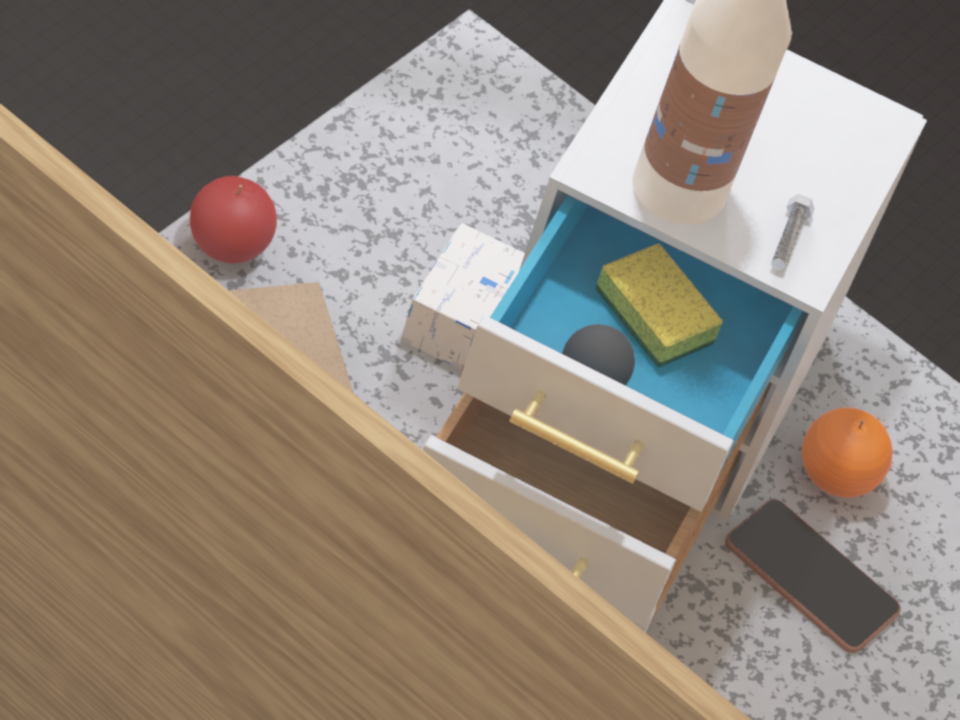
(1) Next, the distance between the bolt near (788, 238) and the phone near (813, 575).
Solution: Approximately 0.33 m.
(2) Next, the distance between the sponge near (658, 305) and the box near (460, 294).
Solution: Approximately 0.25 m.
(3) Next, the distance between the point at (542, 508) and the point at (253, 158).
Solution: Approximately 1.68 m.
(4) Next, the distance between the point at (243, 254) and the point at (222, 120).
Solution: Approximately 1.37 m.
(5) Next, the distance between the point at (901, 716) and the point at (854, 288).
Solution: Approximately 1.56 m.
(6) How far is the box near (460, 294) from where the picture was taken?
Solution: Approximately 2.67 m.
